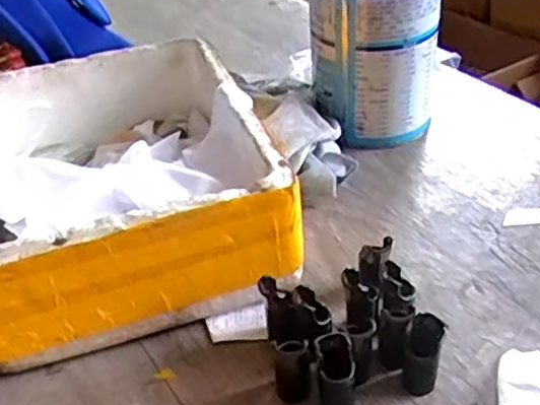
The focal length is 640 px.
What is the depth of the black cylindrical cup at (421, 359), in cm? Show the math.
Opposite edges: (430, 312), (413, 396)
Actual span ≈ 5.5 cm
Apparent span = √((430 − 413)² + (396 − 312)²) = 86 px
Depth = focal length × actual span / apparent span = 640 × 5.5 / 86 = 40.9 cm
